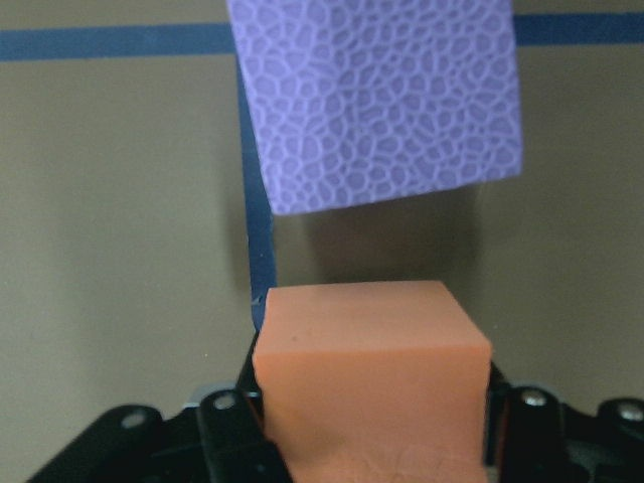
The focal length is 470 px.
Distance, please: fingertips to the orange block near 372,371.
0.04 m

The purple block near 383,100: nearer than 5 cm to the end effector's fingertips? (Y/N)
N

